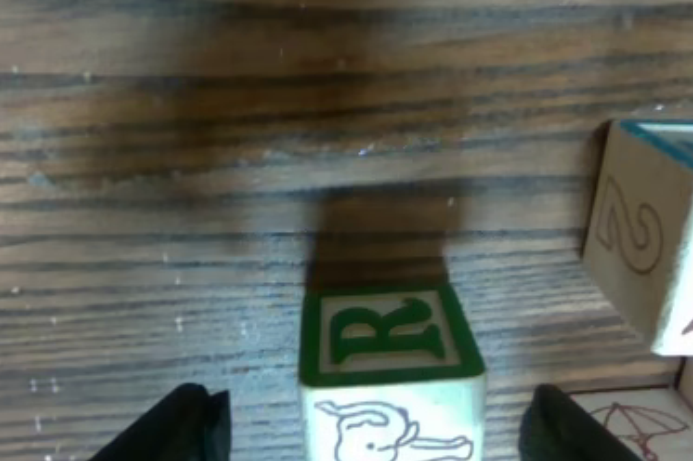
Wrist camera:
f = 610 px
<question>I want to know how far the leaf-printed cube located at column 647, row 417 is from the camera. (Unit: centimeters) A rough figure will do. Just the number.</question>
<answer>12</answer>
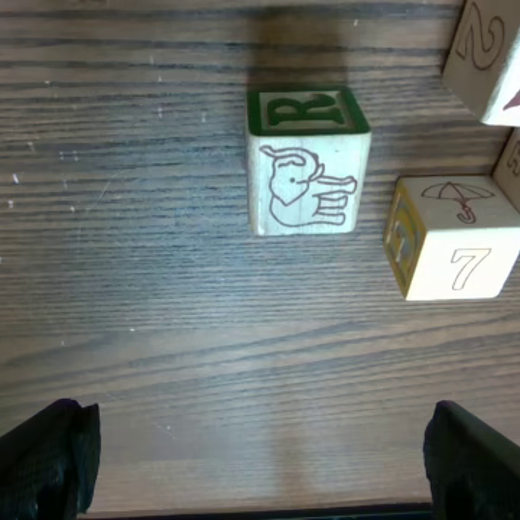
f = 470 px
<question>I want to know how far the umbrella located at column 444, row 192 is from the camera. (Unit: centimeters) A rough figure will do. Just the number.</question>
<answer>15</answer>
